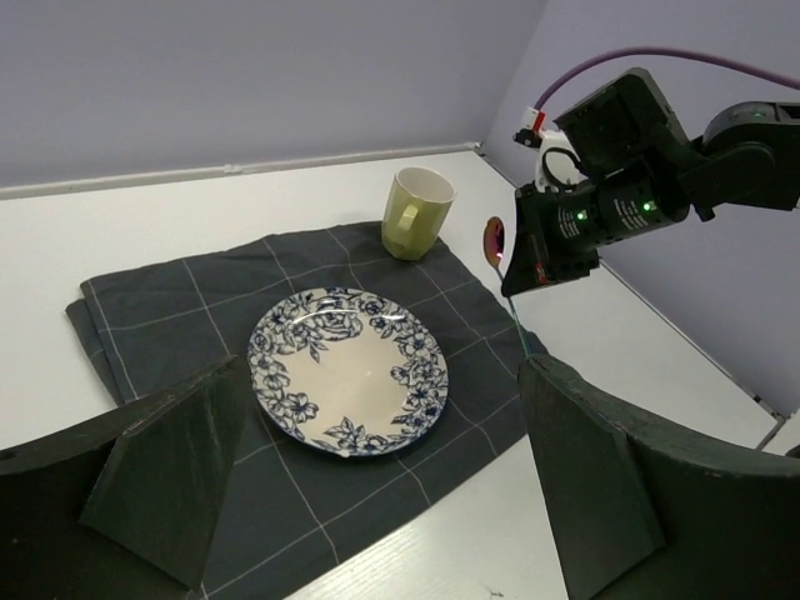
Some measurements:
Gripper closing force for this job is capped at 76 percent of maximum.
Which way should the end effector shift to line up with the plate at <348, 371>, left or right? left
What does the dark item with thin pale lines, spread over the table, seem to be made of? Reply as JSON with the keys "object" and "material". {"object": "dark item with thin pale lines", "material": "fabric"}
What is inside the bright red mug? The mug is yellow-green, not red; its contents can't be seen.
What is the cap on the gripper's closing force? 76 percent of maximum
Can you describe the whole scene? A plate with a blue floral border and a yellow-green mug sit on a dark, lined cloth spread over a white table. On the right, a black robot arm holds a thin utensil that looks like a spoon, and two dark gripper fingers reach in from the lower edges. Plain pale walls stand behind the table.
